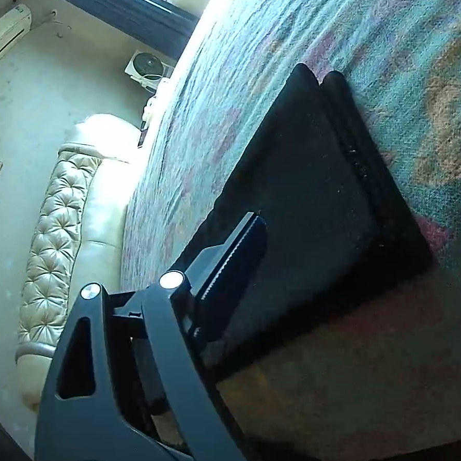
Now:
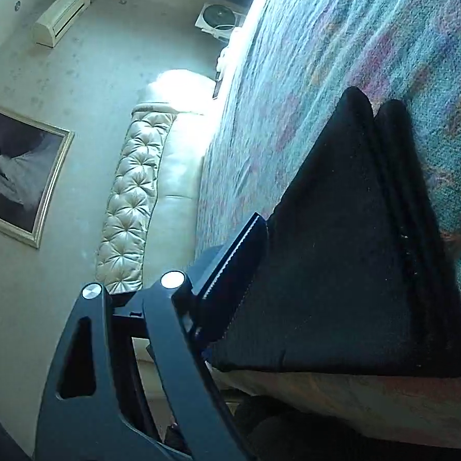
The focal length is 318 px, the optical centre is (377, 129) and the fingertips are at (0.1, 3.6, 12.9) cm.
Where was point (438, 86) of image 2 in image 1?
[373, 54]
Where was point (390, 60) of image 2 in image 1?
[332, 49]
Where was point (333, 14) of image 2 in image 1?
[276, 34]
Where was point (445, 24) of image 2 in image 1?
[379, 13]
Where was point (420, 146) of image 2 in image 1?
[360, 98]
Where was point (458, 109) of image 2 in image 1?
[390, 62]
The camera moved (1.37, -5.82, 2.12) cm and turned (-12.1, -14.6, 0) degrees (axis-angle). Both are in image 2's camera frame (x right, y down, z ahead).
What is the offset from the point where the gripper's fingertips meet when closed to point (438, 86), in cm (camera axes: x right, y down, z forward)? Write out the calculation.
Same point in image 1: (373, 54)
Lens distortion: small
With the camera's turn undone = (373, 54) rotated by (12.1, 14.6, 0) degrees = (459, -26)
Shift in y = -26 - 86 = -112 px
Pixels from centre = -26 - 129 = -155 px
Depth = (focal length × move down - pixels from centre × move ahead) / shift = (318 × (-5.82) - (-155) × 2.12) / (-112) = (-1850.76 - (-328.6)) / (-112) = -1522.16 / (-112) = 13.6 cm
Right of the camera = (x - centre x) × depth / focal length = (438 - 377) × 13.6 / 318 = 2.6 cm
Down from the camera = (y - centre y) × depth / focal length = (86 - 129) × 13.6 / 318 = -1.8 cm
Offset = (right, down, depth) - fingertips = (2.6, -1.8, 13.6) - (0.1, 3.6, 12.9) = (2.5, -5.4, 0.7) cm
Would closing now pinch that exact spot? no
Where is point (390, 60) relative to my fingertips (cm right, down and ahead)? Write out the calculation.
Same point in image 1: (332, 49)
Lens distortion: small
With the camera's turn undone = (332, 49) rotated by (12.1, 14.6, 0) degrees = (413, -27)
Shift in y = -27 - 60 = -87 px
Pixels from centre = -27 - 129 = -156 px
Depth = (focal length × move down - pixels from centre × move ahead) / shift = (318 × (-5.82) - (-156) × 2.12) / (-87) = (-1850.76 - (-330.72)) / (-87) = -1520.04 / (-87) = 17.5 cm
Right of the camera = (x - centre x) × depth / focal length = (390 - 377) × 17.5 / 318 = 0.7 cm
Down from the camera = (y - centre y) × depth / focal length = (60 - 129) × 17.5 / 318 = -3.8 cm
Offset = (right, down, depth) - fingertips = (0.7, -3.8, 17.5) - (0.1, 3.6, 12.9) = (0.6, -7.4, 4.6) cm
Would closing now pinch that exact spot? no
